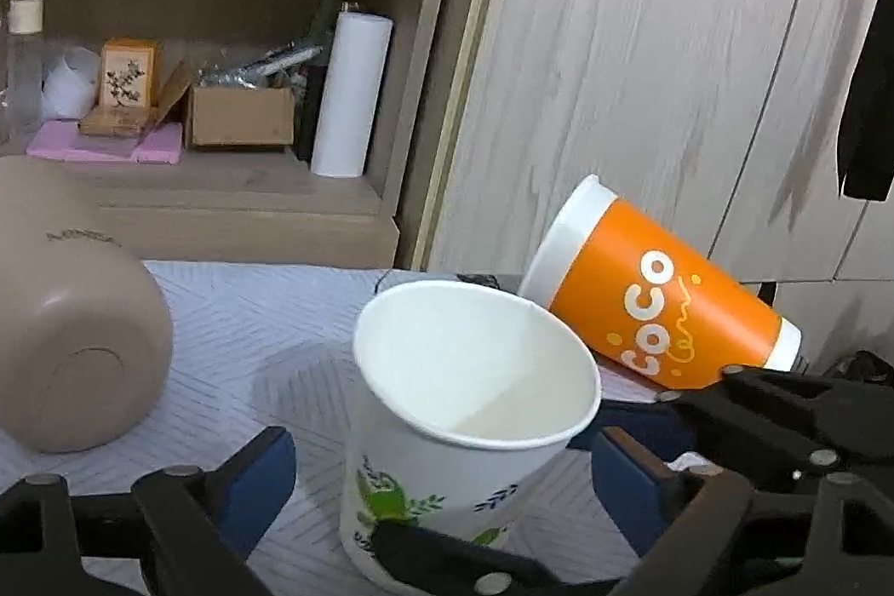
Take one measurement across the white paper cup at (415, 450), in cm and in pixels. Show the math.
True size ≈ 9.6 cm
Edges: (344, 548), (524, 300)
Apparent size = sqrt((524 - 344)^2 + (548 - 300)^2) = 306 px
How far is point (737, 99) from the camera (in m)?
0.670
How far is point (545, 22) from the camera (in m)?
0.550
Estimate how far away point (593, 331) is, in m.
0.311
